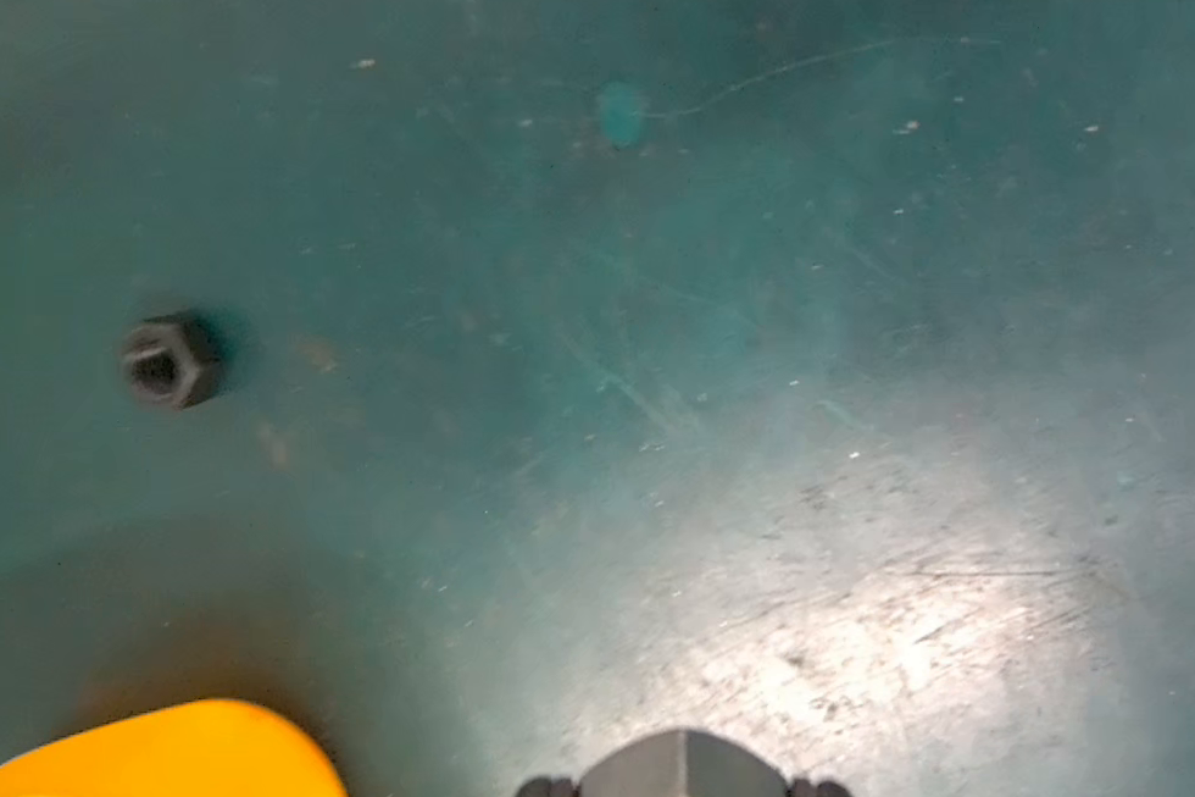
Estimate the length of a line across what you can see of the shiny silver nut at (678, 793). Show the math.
Physical size: about 2.2 cm
Edges: (578, 793), (787, 793)
Apparent size = 787 - 578 = 209 px
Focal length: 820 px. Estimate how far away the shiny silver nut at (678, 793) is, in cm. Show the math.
Distance from the camera = focal length * physical size / apparent size = 820 * 2.2 / 209 = 8.6 cm
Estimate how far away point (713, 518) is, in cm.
22.8
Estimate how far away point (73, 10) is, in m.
0.23
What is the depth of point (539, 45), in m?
0.21
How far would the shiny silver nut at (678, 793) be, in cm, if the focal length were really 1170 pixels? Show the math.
Distance from the camera = focal length * physical size / apparent size = 1170 * 2.2 / 209 = 12.3 cm
